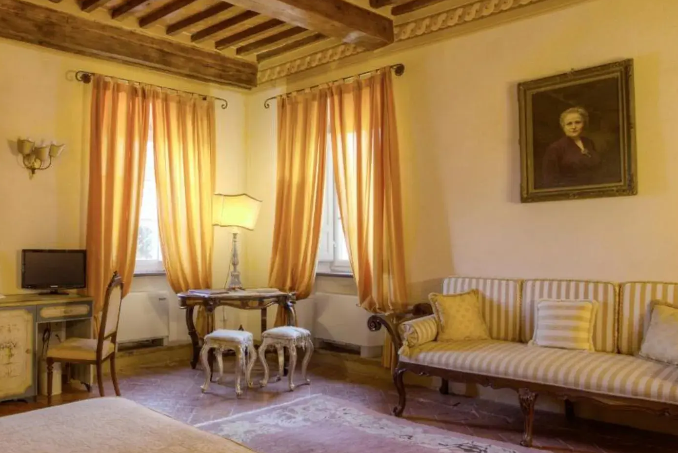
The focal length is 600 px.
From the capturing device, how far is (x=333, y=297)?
5.50m

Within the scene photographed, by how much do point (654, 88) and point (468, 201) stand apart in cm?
133

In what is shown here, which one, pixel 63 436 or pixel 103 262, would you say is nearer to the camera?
pixel 63 436

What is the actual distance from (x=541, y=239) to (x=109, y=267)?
335 centimetres

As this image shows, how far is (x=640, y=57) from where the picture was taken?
4.14 m

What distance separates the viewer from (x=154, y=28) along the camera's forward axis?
17.1 feet

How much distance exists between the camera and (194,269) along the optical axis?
5514 millimetres

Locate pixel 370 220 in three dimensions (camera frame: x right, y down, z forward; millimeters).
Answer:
(233, -48, 5129)

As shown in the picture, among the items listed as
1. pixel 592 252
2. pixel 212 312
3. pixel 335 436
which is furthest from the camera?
pixel 212 312

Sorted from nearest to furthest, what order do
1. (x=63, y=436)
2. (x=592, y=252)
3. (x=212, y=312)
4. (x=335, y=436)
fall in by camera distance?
(x=63, y=436)
(x=335, y=436)
(x=592, y=252)
(x=212, y=312)

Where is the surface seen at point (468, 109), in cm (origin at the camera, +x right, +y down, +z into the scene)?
(94, -87, 480)

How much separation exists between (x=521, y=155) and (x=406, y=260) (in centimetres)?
118

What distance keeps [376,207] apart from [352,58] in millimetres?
1397

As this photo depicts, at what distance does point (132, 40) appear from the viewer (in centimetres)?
502

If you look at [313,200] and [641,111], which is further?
[313,200]

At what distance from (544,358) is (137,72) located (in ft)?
13.3

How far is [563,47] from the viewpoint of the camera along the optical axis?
4.41m

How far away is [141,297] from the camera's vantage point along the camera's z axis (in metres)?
5.23

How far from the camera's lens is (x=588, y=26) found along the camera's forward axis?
14.2 feet

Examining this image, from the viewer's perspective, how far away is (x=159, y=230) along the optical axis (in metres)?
5.32

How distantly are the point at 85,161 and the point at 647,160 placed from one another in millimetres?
4106

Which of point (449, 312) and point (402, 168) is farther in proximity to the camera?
point (402, 168)

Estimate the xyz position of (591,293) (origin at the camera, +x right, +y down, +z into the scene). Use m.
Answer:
(1.56, 0.43, 4.12)
